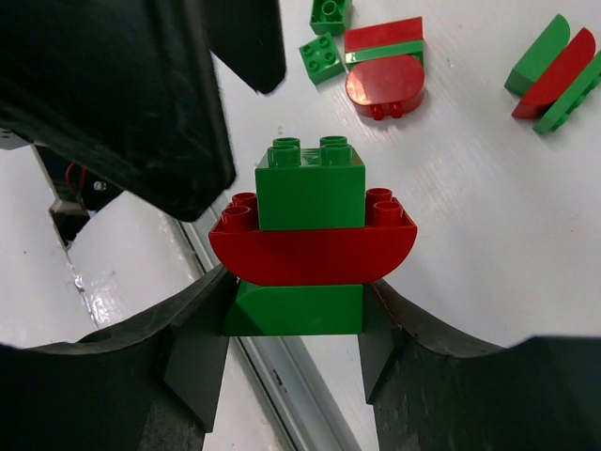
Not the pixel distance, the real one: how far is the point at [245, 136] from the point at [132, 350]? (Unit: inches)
I get 12.8 inches.

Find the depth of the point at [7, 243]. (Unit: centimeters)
Around 47.2 centimeters.

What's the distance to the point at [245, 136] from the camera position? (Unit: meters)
Its depth is about 0.369 meters.

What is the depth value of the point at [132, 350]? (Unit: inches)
Looks like 2.5 inches.

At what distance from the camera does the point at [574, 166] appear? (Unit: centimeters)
Roughly 27.9 centimeters from the viewpoint.

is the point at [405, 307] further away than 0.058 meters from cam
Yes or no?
yes

